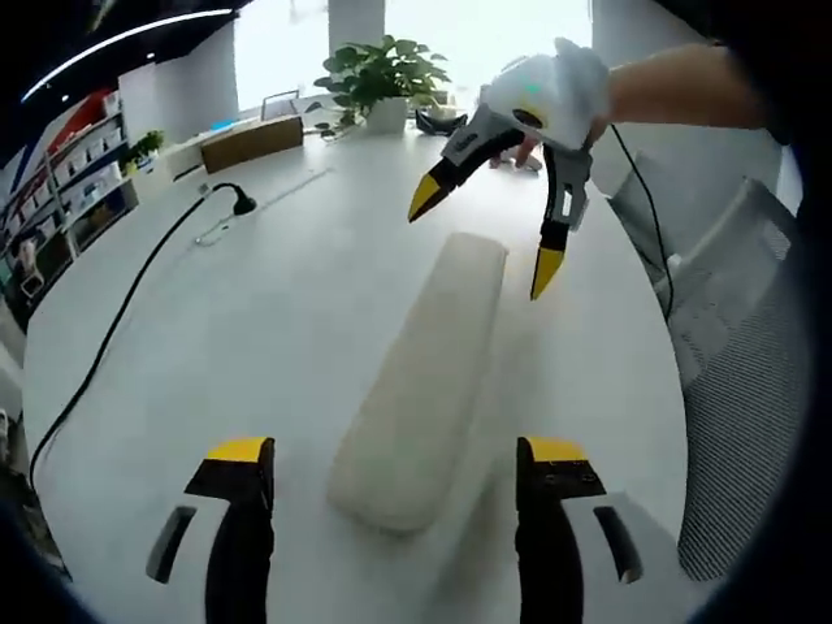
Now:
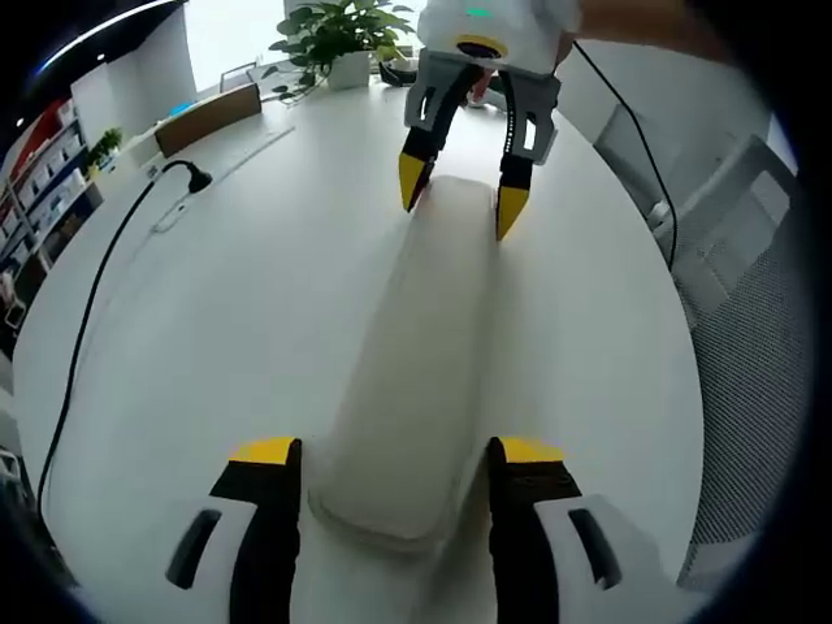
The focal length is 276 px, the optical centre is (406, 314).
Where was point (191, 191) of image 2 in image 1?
[236, 213]
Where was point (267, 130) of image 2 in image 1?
[308, 165]
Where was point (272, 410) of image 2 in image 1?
[298, 411]
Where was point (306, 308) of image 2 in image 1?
[337, 332]
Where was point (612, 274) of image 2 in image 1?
[611, 324]
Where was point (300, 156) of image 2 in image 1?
[339, 196]
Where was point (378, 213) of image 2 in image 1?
[406, 259]
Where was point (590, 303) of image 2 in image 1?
[585, 348]
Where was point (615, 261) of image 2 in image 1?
[615, 312]
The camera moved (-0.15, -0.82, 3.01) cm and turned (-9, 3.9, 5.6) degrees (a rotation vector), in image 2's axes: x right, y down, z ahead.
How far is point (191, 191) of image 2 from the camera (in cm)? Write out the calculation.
Same point in image 1: (236, 213)
Lens distortion: too large to triangulate
Depth ≈ 25.7 cm
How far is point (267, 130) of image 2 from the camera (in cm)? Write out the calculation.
Same point in image 1: (308, 165)
Lens distortion: too large to triangulate
Depth ≈ 38.3 cm
